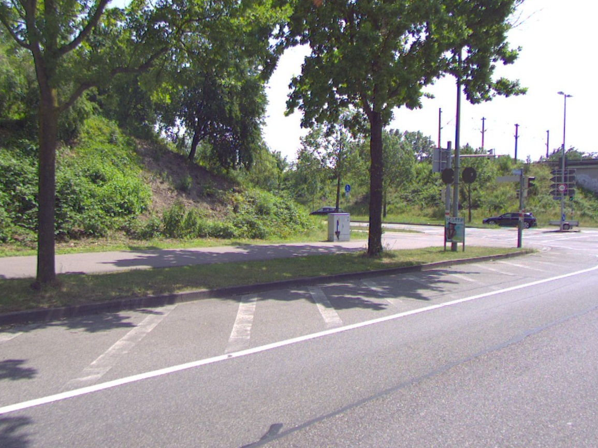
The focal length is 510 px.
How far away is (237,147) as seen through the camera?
84.6 ft

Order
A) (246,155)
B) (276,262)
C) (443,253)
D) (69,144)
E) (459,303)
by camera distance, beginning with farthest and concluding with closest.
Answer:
(246,155), (69,144), (443,253), (276,262), (459,303)

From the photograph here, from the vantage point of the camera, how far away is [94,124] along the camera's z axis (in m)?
22.3

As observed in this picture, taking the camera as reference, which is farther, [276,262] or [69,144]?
[69,144]

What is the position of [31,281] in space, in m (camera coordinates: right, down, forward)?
(-4.55, 0.96, 8.23)

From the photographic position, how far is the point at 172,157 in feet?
81.4

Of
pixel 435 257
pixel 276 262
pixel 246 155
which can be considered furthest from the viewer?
pixel 246 155

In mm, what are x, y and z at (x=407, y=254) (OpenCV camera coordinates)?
(3213, 894, 16312)

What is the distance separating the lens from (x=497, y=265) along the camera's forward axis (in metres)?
15.6

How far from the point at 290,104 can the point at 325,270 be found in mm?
6246

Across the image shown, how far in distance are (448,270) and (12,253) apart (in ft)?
36.8

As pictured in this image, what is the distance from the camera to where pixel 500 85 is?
16.1 metres

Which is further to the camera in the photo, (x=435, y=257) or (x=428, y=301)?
(x=435, y=257)

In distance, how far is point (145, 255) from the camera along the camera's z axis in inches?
511

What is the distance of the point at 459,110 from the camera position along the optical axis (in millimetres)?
19316

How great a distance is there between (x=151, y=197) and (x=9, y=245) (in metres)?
7.34

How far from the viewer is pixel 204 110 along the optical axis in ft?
78.6

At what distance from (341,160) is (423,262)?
82.0ft

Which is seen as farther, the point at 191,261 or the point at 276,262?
the point at 276,262

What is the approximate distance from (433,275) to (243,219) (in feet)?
32.1

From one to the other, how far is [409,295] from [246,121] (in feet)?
58.8

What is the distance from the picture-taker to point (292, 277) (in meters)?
11.0

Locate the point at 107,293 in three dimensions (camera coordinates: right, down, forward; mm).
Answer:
(-3047, 1081, 7895)
